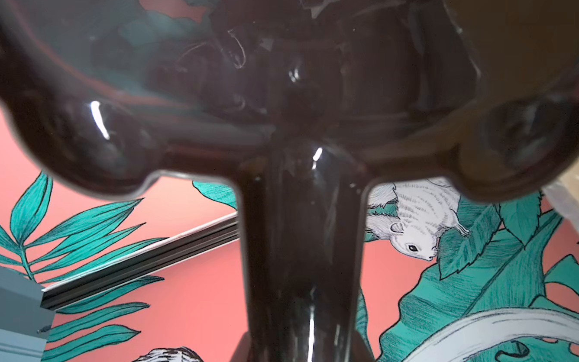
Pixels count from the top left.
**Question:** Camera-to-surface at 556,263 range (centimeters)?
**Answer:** 41 cm

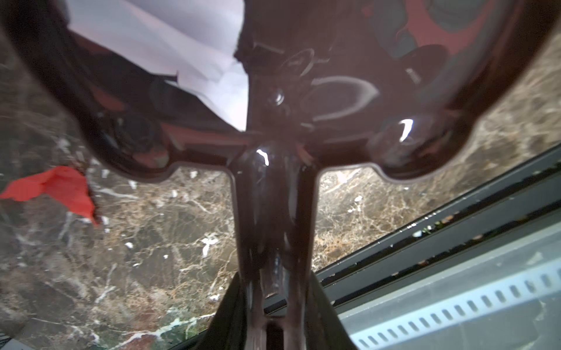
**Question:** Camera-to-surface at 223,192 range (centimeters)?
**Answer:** 16 cm

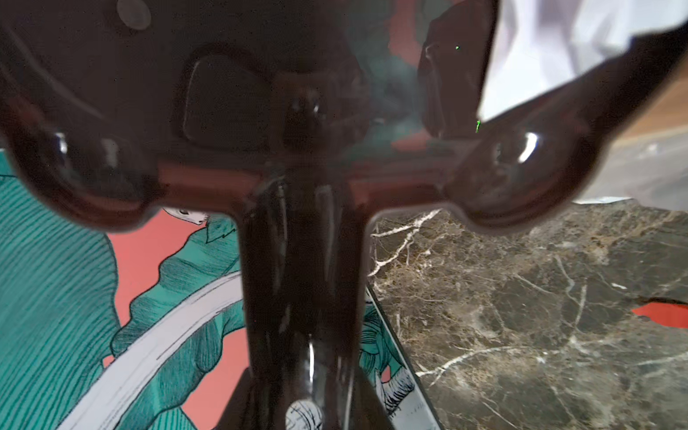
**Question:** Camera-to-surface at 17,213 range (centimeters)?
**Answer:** 32 cm

